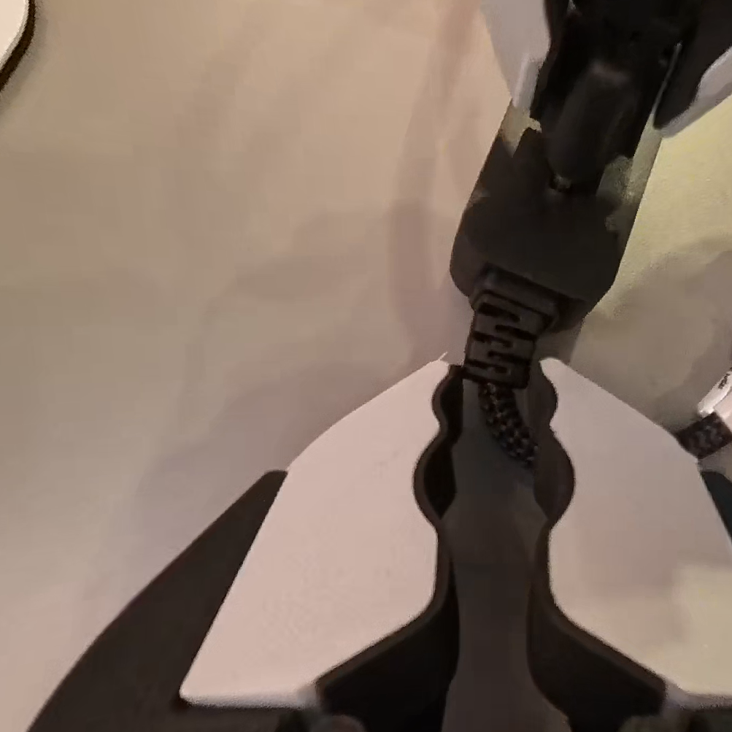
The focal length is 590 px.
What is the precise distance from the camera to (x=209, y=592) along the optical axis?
0.254ft

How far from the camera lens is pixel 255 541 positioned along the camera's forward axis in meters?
0.08

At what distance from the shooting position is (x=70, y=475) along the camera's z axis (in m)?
0.16

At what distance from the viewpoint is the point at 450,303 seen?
0.16 meters

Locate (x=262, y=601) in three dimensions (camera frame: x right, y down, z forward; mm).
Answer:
(-12, 30, 75)

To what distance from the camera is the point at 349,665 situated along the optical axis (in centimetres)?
6.4

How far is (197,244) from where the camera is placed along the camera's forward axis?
0.579ft

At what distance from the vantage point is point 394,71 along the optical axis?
7.28 inches

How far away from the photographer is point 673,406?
0.14m

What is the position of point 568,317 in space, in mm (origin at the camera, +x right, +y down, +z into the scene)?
(50, -11, 137)

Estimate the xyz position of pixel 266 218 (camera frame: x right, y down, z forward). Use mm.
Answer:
(-23, -39, 176)

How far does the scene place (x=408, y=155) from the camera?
17.5cm
